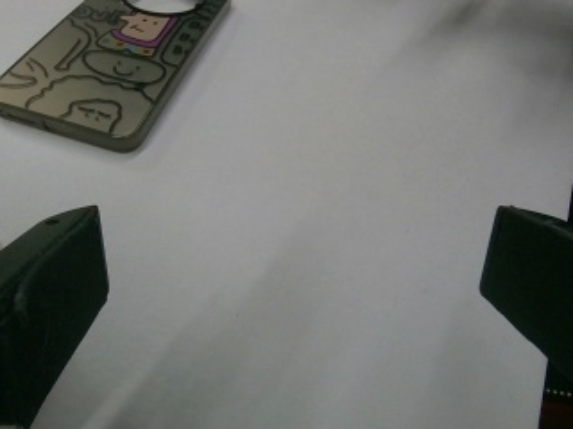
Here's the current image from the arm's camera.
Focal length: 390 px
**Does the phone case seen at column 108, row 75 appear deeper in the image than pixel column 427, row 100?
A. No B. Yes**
A

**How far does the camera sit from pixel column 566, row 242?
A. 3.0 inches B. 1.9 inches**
A

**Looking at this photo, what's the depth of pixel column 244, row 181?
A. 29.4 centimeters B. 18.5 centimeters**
B

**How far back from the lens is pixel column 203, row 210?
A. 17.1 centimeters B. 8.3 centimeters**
A

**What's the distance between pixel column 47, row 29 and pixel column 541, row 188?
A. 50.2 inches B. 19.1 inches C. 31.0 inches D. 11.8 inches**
D

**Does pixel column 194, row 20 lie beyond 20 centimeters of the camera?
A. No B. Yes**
B

